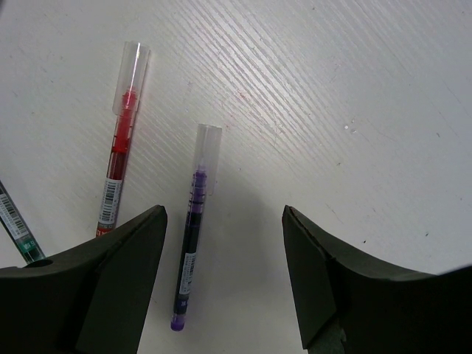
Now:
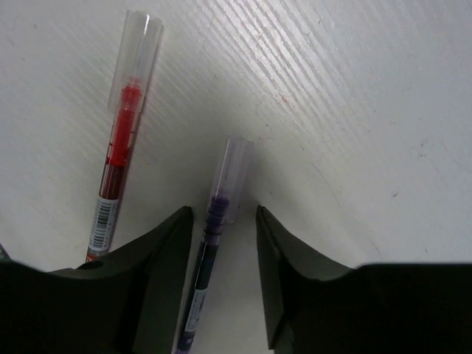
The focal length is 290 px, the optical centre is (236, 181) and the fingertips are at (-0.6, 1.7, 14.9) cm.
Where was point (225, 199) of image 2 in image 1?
[204, 173]
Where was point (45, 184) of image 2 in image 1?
[64, 174]
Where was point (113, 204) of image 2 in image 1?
[117, 184]
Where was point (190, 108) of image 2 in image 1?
[173, 107]
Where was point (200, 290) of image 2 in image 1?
[190, 253]
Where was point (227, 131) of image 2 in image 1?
[201, 122]
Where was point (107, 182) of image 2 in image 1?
[112, 166]
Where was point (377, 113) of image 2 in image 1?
[313, 100]
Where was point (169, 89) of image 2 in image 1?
[157, 95]
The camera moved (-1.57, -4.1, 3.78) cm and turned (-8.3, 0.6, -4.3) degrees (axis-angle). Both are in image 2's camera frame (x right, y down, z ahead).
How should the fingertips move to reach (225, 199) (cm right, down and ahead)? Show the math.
In image 1: (204, 173)
Lens distortion: small
Corrected for the turn = (204, 173) rotated by (8.3, -0.6, 4.3) degrees = (203, 128)
Disparity in y = 128 - 199 = -71 px
Pixels from centre = 128 - 181 = -53 px
Depth = (focal length × move down - pixels from centre × move ahead) / disparity = (290 × (-4.1) - (-53) × 3.78) / (-71) = (-1189 - (-200.34)) / (-71) = -988.66 / (-71) = 13.9 cm
Right of the camera = (x - centre x) × depth / focal length = (225 - 236) × 13.9 / 290 = -0.5 cm
Down from the camera = (y - centre y) × depth / focal length = (199 - 181) × 13.9 / 290 = 0.9 cm
Offset = (right, down, depth) - fingertips = (-0.5, 0.9, 13.9) - (-0.6, 1.7, 14.9) = (0.1, -0.8, -1.0) cm
Between the fingers? maybe
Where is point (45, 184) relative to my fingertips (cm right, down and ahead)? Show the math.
In image 1: (64, 174)
Lens distortion: small
Corrected for the turn = (64, 174) rotated by (8.3, -0.6, 4.3) degrees = (59, 118)
Disparity in y = 118 - 184 = -66 px
Pixels from centre = 118 - 181 = -63 px
Depth = (focal length × move down - pixels from centre × move ahead) / disparity = (290 × (-4.1) - (-63) × 3.78) / (-66) = (-1189 - (-238.14)) / (-66) = -950.86 / (-66) = 14.4 cm
Right of the camera = (x - centre x) × depth / focal length = (45 - 236) × 14.4 / 290 = -9.5 cm
Down from the camera = (y - centre y) × depth / focal length = (184 - 181) × 14.4 / 290 = 0.1 cm
Offset = (right, down, depth) - fingertips = (-9.5, 0.1, 14.4) - (-0.6, 1.7, 14.9) = (-8.9, -1.6, -0.5) cm
Between the fingers? no
